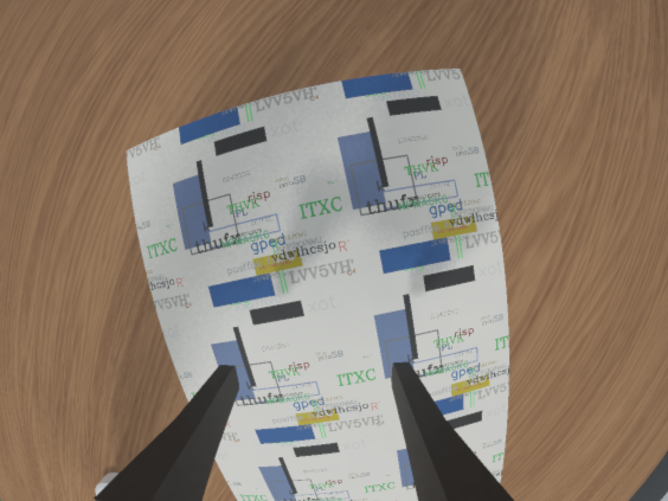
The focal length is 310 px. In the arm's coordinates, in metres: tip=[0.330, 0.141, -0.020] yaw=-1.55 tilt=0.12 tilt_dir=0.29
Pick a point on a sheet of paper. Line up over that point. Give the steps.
Sheet of paper: at (331, 283)
Where the gripper would land: (321, 337)
Gap right in the picture ≈ 0.007 m
Gap up in the picture ≈ 0.031 m
Picture right, in the arm's axes = (cos(yaw), sin(yaw)) = (cos(-1.55), sin(-1.55)) = (0.021, -1.000)
Picture up, in the arm's axes = (-sin(yaw), cos(yaw)) = (1.000, 0.021)
Move = gap right * picture right + gap up * picture up = 0.007 * (0.021, -1.000) + 0.031 * (1.000, 0.021) = (0.031, -0.006) m
Target = tip + move = (0.330, 0.141) + (0.031, -0.006) = (0.361, 0.135) m
Length of the move = sqrt(0.031^2 + (-0.006)^2) = 0.032 m
Lined up to begin with (within 0.02 m)? 0.032 >= 0.02, so no
